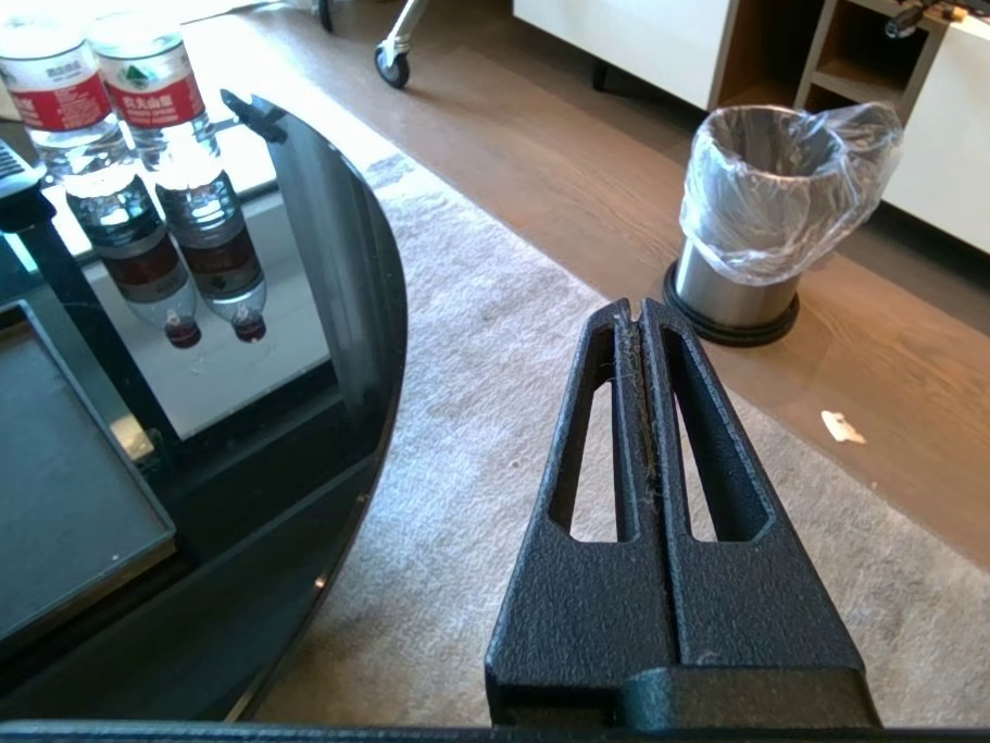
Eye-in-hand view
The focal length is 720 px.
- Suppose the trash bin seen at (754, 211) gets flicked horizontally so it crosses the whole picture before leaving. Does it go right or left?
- Left.
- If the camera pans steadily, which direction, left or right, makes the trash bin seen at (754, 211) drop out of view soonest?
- Left.
